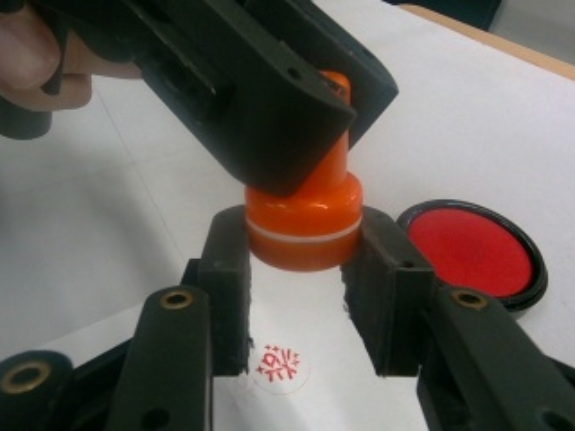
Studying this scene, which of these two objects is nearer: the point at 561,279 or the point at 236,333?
the point at 236,333

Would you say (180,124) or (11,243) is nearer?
(11,243)

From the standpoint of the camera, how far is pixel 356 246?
9.0 cm

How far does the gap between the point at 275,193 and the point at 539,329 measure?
0.507 ft

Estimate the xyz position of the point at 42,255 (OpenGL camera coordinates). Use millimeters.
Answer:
(-118, -19, -180)

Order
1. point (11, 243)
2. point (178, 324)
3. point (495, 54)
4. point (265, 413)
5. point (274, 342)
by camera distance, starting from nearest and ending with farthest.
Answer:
point (178, 324)
point (265, 413)
point (274, 342)
point (11, 243)
point (495, 54)

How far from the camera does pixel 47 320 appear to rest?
0.515ft

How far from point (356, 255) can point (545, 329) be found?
133mm

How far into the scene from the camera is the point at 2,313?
0.157 meters

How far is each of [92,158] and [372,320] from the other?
21.6 cm

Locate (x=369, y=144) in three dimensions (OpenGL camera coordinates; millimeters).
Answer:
(55, 48, -269)

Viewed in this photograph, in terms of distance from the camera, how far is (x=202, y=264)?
0.238 ft

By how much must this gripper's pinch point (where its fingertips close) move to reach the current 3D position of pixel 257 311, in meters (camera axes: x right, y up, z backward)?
(-0.015, -0.035, -0.056)

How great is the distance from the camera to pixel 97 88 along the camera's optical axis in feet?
0.970

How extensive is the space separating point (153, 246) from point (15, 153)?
0.125 metres

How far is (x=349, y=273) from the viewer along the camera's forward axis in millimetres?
96

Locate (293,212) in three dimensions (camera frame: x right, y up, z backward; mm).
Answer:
(1, 1, -79)

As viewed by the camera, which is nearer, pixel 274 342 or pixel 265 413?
pixel 265 413

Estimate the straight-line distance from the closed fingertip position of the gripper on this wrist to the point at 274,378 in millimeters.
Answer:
66

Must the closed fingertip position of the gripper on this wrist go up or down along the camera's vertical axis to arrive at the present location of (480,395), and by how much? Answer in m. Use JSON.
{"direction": "down", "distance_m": 0.017}

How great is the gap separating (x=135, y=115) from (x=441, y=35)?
34.3 cm

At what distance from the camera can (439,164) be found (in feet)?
0.850

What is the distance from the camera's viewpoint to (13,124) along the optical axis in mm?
159

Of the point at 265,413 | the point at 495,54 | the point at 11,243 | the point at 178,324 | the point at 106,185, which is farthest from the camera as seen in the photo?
the point at 495,54

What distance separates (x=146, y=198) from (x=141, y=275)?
5.4 centimetres

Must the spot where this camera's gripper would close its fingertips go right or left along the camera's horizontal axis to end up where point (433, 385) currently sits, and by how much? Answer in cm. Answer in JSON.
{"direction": "right", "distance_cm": 2.4}

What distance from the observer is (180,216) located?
0.675 ft
